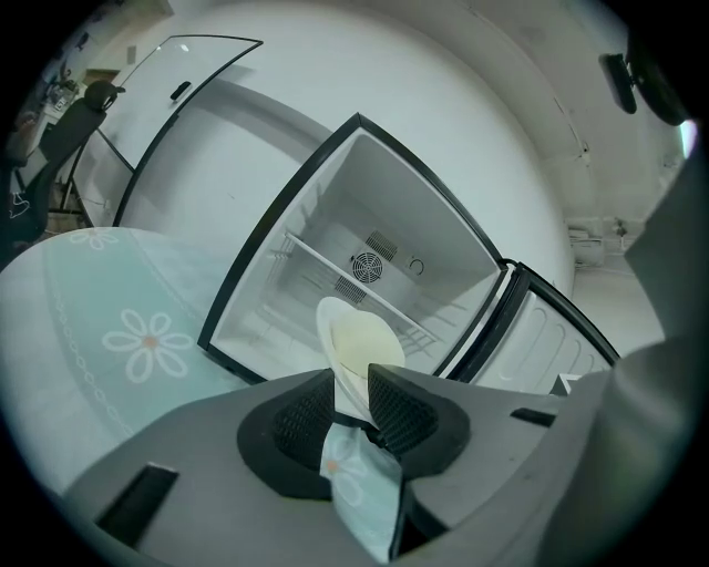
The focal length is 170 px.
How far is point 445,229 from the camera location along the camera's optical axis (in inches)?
11.26

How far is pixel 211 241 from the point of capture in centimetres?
66.3

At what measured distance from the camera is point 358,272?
1.403 feet

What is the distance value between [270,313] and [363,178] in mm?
380

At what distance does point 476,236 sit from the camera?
0.827 ft

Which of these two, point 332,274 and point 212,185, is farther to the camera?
point 212,185

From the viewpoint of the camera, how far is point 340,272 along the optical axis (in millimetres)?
267

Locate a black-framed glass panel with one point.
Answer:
(177, 83)

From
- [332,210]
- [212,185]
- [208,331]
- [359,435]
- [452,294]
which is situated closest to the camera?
[208,331]

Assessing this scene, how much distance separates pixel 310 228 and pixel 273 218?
0.170 metres

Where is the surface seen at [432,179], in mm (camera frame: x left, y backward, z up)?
(-121, -222, 162)

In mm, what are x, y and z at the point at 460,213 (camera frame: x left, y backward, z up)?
(-174, -239, 117)

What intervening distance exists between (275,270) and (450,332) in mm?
370

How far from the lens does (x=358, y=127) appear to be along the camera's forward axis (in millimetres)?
193

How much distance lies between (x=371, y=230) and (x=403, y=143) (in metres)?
0.602

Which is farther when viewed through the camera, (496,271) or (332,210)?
(332,210)

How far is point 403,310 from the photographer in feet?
1.531

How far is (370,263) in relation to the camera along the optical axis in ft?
1.415
